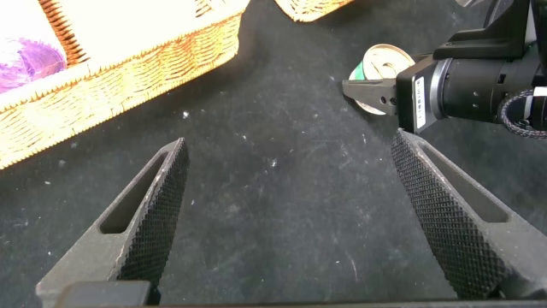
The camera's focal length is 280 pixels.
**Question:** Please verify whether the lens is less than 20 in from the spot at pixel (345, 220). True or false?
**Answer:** true

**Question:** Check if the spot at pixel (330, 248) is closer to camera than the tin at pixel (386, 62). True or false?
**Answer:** true

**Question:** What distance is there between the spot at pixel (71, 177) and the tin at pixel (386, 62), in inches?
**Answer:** approx. 11.9 in

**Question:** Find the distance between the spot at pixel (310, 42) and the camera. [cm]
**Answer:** approx. 31.1 cm

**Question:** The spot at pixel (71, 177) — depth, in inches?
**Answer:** approx. 8.3 in

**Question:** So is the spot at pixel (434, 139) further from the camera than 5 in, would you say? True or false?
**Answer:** true

